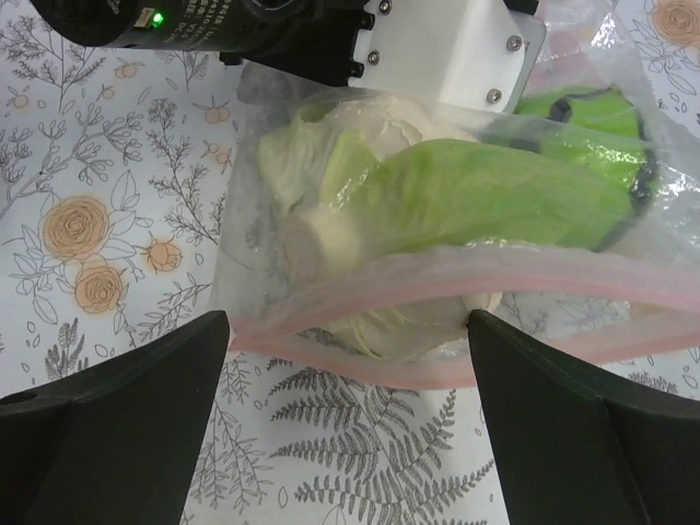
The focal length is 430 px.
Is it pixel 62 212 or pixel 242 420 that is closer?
pixel 242 420

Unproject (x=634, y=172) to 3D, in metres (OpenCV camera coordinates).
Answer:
(0.101, -0.034, 0.151)

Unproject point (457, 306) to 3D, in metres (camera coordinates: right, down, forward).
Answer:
(0.037, 0.014, 0.149)

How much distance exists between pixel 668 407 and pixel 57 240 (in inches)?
11.18

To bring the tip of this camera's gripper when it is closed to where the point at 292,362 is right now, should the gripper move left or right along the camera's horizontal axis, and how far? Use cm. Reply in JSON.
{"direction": "left", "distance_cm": 2.9}

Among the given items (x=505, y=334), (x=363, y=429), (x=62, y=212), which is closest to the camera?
(x=505, y=334)

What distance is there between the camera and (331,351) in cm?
21.8

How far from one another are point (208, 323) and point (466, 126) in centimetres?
11.3

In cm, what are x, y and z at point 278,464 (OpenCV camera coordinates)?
(-3.6, 9.9, 21.4)

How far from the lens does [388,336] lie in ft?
0.544

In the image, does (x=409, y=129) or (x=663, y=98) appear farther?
(x=663, y=98)

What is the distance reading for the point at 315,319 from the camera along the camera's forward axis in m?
0.151

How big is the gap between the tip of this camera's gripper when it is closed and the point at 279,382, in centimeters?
9.3

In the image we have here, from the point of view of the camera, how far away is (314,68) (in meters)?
0.197

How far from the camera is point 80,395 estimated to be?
7.7 centimetres

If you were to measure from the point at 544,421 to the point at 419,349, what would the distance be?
79mm

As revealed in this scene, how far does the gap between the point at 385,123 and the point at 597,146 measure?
0.249 ft

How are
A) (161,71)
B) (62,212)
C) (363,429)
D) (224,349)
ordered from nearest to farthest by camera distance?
(224,349)
(363,429)
(62,212)
(161,71)

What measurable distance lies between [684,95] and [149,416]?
338mm

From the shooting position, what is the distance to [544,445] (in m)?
0.091

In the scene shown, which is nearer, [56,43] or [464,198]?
[464,198]

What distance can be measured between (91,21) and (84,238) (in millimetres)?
163

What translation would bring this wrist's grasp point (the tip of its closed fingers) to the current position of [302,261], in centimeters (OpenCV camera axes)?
(-1.6, -2.1, 0.7)

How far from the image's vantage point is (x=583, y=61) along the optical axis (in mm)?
270

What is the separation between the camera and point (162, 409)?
0.326 feet

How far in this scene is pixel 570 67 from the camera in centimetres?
26.8

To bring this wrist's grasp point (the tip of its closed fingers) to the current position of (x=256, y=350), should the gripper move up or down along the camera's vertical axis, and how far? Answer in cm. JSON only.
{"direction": "down", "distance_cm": 2.5}
